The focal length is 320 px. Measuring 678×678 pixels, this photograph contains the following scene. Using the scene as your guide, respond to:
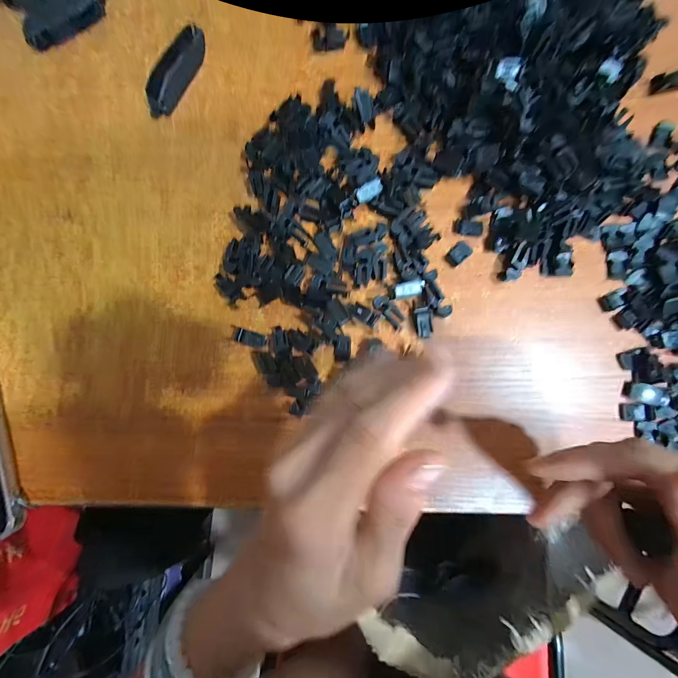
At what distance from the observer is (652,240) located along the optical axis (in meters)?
0.23

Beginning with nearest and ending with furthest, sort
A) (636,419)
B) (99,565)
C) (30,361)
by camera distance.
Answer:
(636,419) → (30,361) → (99,565)

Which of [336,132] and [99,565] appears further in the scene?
[99,565]

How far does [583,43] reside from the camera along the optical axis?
0.22 metres

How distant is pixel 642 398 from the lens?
21.8 cm

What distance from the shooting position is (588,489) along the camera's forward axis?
0.463ft

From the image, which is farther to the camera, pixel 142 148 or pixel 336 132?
pixel 142 148

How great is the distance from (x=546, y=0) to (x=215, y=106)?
24.9 centimetres

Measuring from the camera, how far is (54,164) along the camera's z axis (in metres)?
0.26

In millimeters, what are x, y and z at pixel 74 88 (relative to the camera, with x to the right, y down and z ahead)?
(-224, -212, 268)

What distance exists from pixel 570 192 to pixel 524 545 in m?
0.31

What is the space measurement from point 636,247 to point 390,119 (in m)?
0.20

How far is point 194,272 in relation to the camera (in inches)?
9.69

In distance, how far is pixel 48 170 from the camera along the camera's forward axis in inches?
10.21

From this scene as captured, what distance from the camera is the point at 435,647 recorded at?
0.944ft

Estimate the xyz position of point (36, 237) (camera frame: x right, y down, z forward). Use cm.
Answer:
(-24.4, -8.2, 25.5)

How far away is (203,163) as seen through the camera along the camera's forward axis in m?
0.25

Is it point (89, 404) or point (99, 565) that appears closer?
point (89, 404)

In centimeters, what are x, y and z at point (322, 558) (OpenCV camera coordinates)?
(-0.5, 7.3, 10.5)

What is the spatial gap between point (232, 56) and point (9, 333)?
285 mm

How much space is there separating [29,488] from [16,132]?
0.938 feet

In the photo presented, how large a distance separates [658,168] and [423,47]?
0.19 meters

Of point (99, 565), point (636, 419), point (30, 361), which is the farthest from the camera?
point (99, 565)
